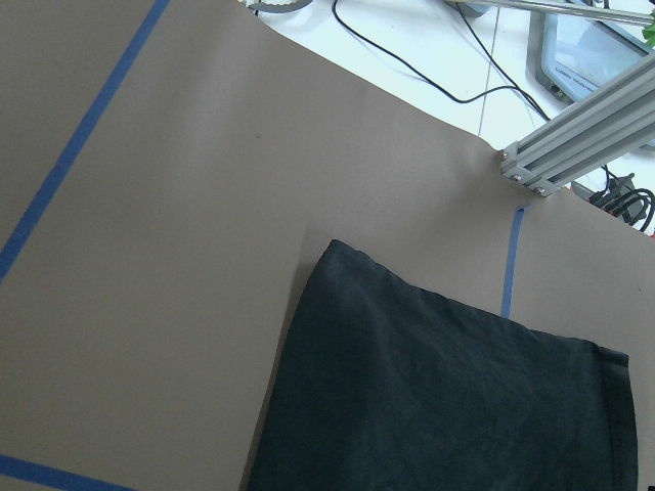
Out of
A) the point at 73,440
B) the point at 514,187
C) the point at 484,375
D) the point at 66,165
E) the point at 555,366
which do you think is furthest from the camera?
the point at 514,187

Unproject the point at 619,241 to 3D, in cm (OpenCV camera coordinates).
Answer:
(34.3, -0.8, 55.9)

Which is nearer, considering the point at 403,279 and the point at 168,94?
the point at 168,94

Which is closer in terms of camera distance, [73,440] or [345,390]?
[73,440]

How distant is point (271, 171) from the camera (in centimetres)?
40.7

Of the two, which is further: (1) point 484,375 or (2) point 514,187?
(2) point 514,187

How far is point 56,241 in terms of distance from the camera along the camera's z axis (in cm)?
32.5

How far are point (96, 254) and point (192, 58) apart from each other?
0.190 m

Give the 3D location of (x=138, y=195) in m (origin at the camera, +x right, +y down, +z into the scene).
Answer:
(-0.142, -0.039, 0.356)

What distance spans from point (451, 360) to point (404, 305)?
0.063 m

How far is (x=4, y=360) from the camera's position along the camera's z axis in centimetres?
29.3

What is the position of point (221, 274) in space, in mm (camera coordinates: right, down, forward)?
(-81, 20, 363)

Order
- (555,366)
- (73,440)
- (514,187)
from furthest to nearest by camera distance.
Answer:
1. (514,187)
2. (555,366)
3. (73,440)

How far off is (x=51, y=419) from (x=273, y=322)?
157 millimetres

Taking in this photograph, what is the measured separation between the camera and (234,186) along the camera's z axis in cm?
38.9

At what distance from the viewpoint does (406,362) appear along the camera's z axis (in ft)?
1.294

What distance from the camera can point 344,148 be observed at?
1.456 ft

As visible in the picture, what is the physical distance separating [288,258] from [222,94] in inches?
6.07

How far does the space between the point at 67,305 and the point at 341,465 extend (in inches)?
8.69

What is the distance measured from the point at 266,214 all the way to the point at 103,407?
0.183 metres

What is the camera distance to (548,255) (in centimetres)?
50.6

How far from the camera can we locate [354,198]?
0.432 m

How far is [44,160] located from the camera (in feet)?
1.108
